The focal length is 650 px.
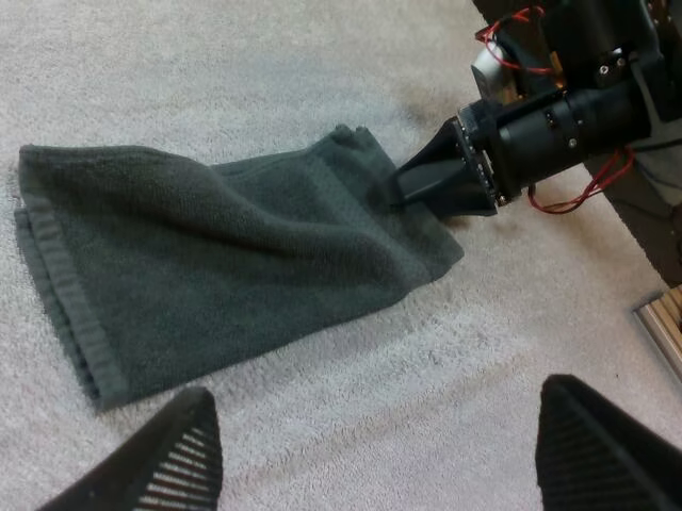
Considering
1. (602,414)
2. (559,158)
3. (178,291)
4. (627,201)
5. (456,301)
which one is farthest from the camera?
(627,201)

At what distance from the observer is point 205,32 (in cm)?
49.5

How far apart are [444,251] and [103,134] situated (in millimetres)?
245

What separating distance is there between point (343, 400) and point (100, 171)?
0.641 ft

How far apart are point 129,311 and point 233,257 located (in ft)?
0.24

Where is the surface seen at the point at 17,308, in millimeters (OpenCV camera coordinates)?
(-170, 21, 329)

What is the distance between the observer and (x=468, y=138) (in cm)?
42.0

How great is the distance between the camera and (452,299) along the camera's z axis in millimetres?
479

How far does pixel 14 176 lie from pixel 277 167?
0.16 metres

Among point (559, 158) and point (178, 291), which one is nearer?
point (178, 291)

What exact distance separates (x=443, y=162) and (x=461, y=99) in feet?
0.68

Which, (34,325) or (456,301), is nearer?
(34,325)

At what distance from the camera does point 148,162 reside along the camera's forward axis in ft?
1.26

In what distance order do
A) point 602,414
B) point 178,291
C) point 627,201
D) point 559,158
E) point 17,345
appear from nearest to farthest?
1. point 602,414
2. point 17,345
3. point 178,291
4. point 559,158
5. point 627,201

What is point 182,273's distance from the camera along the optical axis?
383 millimetres

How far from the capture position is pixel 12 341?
1.052 ft

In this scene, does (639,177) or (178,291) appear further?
(639,177)

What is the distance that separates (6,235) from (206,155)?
5.35 inches

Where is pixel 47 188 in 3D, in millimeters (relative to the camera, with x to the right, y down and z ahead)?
(-172, -44, 367)

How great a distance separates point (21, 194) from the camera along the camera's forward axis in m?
0.36

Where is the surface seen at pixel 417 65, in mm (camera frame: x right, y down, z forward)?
(59, -190, 612)

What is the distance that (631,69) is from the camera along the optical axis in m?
0.39

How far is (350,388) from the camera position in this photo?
39.9 cm
